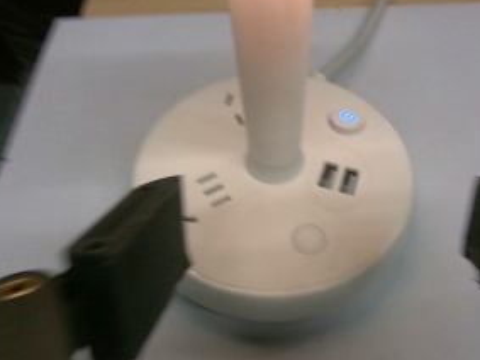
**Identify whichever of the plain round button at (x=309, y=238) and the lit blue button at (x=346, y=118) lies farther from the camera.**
lit blue button

